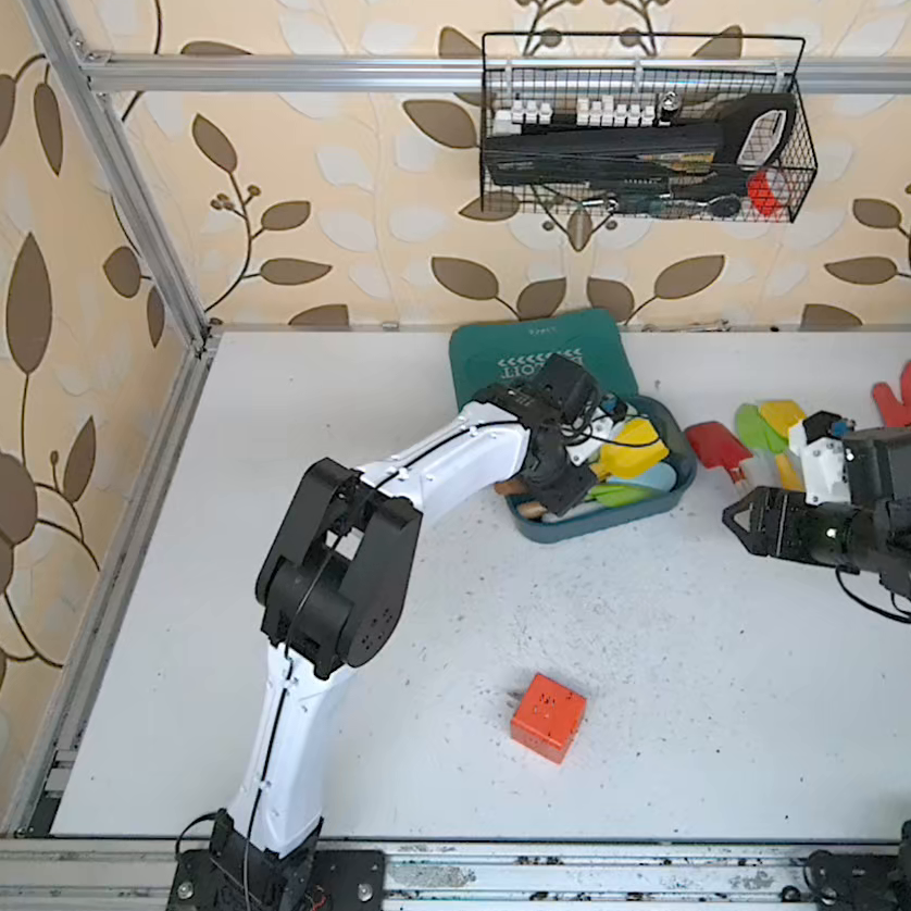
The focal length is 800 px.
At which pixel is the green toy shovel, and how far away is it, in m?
(748, 416), 1.121 m
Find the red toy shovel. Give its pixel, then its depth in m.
(712, 440), 1.095 m
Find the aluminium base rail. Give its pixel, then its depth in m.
(616, 896), 0.765 m
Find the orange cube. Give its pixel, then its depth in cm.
(548, 720), 80.9 cm
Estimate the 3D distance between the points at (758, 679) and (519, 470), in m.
0.395
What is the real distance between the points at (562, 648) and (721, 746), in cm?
19.7
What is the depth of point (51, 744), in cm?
90.0
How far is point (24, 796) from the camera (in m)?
0.864
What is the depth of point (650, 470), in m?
1.038
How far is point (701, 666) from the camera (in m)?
0.901
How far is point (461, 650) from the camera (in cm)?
91.7
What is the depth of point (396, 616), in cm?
59.1
